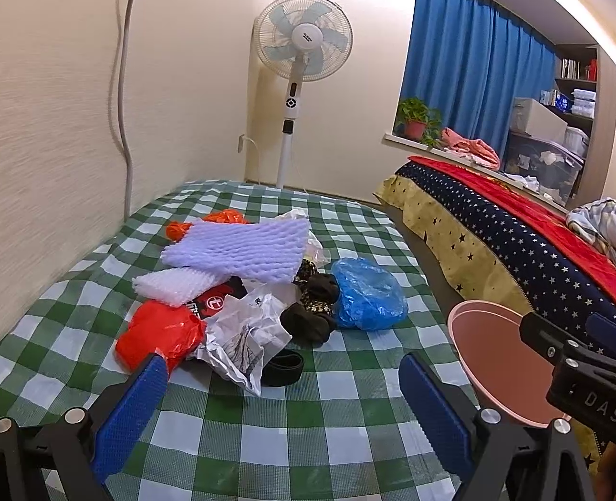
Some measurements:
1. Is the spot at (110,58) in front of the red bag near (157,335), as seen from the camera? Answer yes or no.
no
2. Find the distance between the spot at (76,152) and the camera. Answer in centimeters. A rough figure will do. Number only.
25
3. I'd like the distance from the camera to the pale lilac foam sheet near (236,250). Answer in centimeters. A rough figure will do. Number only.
29
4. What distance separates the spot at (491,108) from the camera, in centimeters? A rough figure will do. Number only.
196
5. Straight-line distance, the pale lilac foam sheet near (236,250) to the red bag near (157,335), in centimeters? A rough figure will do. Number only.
12
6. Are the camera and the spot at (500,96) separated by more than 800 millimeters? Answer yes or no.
yes
